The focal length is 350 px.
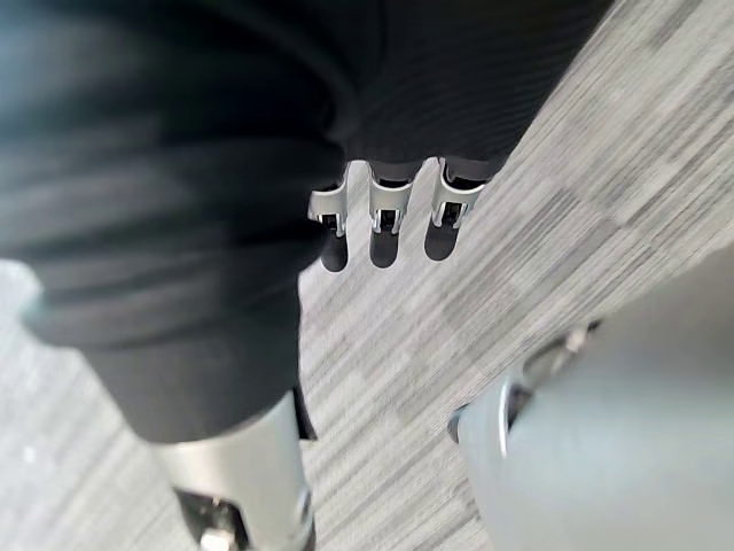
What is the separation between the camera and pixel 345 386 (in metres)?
0.649

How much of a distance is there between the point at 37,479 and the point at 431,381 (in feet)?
4.333

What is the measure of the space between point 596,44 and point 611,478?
0.646 meters

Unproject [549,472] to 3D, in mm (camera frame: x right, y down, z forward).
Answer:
(60, 57, 109)

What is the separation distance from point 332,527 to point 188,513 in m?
0.708

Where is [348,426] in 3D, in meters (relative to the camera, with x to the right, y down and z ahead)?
(-0.020, 0.252, 0.643)

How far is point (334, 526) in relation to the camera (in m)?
0.650

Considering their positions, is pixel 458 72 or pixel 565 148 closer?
pixel 458 72

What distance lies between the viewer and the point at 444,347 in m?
0.576

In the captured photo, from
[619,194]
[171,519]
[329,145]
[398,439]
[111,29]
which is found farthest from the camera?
[171,519]

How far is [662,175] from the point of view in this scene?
473 millimetres

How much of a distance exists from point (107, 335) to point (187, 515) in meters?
0.043

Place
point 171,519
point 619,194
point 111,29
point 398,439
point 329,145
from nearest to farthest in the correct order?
point 111,29 < point 329,145 < point 619,194 < point 398,439 < point 171,519

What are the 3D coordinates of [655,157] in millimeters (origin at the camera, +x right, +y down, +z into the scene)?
(409, -183, 477)

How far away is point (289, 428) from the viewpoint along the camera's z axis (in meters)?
0.068

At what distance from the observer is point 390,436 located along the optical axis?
0.610 metres

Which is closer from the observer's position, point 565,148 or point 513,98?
point 513,98

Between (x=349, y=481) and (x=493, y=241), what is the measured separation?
495 millimetres

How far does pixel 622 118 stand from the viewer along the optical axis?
49.2 cm

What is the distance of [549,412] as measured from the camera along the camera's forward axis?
11.3cm

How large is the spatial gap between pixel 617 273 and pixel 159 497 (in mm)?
1047

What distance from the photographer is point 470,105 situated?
0.079m
